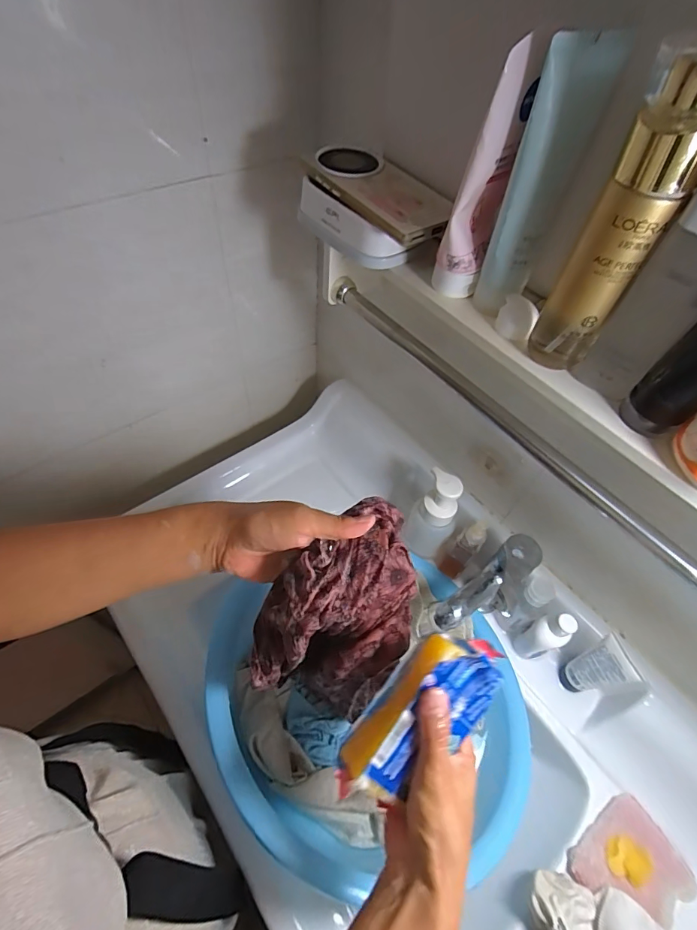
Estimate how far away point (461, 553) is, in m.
0.573
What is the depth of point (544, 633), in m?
0.532
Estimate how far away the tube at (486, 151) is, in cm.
31.4
